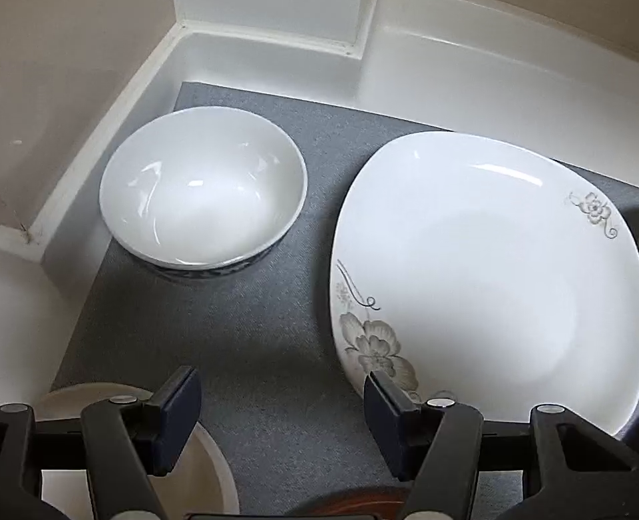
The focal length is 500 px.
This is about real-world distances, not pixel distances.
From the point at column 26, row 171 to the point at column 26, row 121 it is 0.029 metres.
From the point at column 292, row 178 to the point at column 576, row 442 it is 0.229 metres.
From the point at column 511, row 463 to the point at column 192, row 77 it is 0.377 metres.
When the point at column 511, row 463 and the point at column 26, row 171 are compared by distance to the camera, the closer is the point at column 511, row 463.
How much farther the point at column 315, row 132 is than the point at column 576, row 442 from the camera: 0.281 metres.
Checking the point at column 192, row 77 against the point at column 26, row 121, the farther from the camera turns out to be the point at column 192, row 77.
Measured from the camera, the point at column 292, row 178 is 0.286 metres away.
